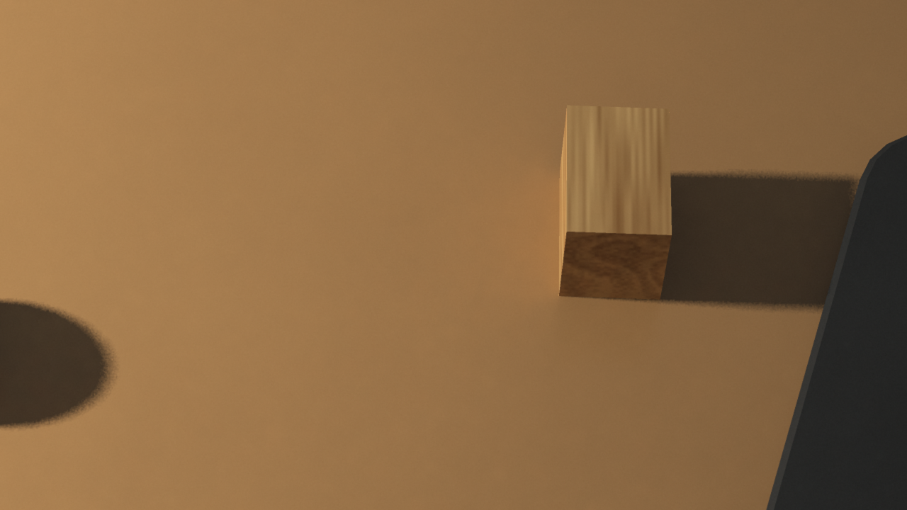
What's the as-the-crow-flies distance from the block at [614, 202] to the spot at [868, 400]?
roughly 3.6 inches
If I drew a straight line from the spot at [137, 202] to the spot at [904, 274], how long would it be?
roughly 9.0 inches
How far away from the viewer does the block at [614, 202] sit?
roughly 30.5 inches
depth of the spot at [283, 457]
roughly 30.4 inches
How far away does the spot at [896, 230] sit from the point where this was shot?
roughly 31.6 inches
